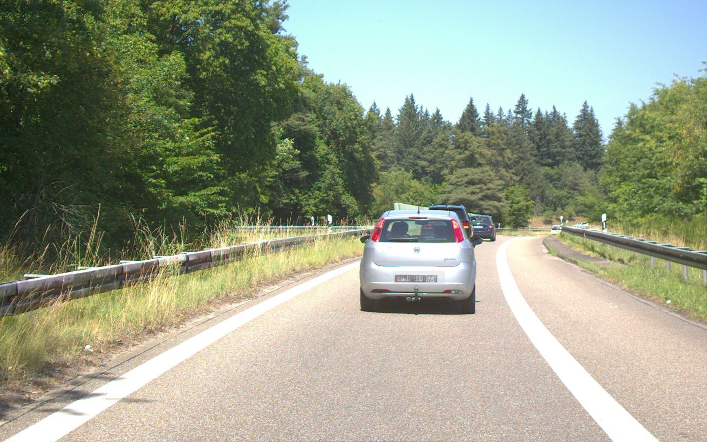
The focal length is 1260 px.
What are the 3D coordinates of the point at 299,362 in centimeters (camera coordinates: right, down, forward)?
(-49, 139, 1207)

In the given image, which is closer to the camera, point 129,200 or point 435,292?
point 435,292

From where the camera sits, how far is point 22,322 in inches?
464

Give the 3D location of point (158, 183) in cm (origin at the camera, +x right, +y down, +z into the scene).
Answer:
(-529, -89, 3468)

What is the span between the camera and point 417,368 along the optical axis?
11.9m

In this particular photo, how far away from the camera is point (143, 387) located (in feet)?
34.3

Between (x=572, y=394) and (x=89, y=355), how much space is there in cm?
437

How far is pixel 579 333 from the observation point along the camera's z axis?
51.5 feet

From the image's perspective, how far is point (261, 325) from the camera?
1584 cm

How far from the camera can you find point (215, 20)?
39.5 meters

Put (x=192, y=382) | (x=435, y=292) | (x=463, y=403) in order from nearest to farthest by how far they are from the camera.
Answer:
1. (x=463, y=403)
2. (x=192, y=382)
3. (x=435, y=292)

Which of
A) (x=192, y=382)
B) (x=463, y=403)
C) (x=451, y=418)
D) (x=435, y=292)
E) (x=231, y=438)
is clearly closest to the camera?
(x=231, y=438)

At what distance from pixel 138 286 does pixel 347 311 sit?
3.52 metres

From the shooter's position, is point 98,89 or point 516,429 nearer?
point 516,429

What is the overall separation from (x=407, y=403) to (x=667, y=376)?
10.3ft

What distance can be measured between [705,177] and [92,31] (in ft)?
128

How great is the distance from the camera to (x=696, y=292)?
21412 mm

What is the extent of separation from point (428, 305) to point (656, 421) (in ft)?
25.5

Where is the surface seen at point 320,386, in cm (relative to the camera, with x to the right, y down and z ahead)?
(-26, 143, 1067)

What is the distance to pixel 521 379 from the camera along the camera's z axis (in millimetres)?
11387

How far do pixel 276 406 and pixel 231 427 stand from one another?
3.13 feet

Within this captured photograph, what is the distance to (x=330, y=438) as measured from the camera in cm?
828

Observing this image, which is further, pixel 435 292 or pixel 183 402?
pixel 435 292
